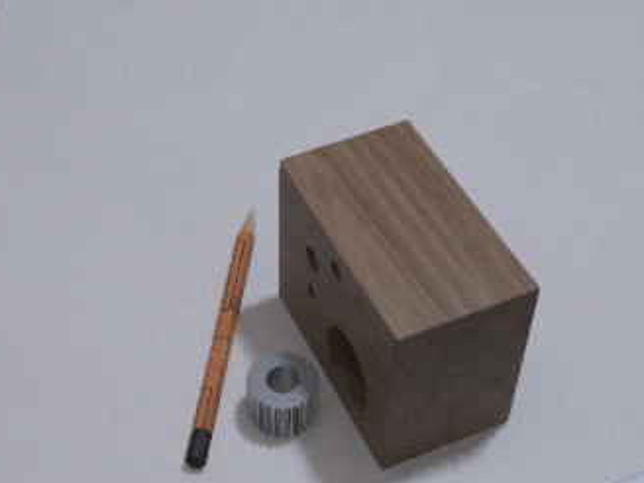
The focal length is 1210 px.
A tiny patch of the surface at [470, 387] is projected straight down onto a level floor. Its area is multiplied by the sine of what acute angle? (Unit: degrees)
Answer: 0°
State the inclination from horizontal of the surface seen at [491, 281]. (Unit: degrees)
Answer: 0°
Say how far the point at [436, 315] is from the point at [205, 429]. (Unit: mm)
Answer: 107 mm
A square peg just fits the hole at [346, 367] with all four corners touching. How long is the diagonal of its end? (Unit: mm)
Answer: 34 mm
